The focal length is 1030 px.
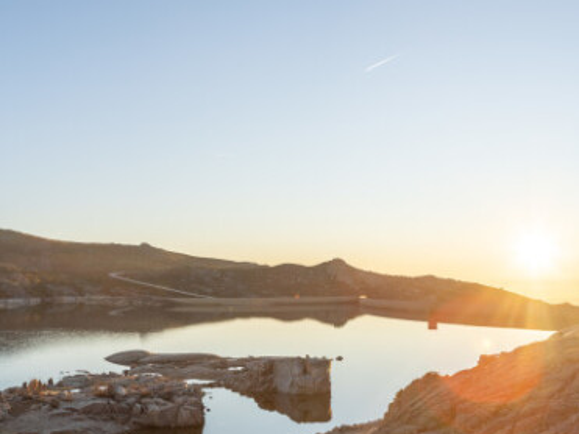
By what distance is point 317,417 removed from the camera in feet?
229

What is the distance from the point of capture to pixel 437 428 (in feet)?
99.5

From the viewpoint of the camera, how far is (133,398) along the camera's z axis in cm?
6400

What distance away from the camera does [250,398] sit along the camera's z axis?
2988 inches
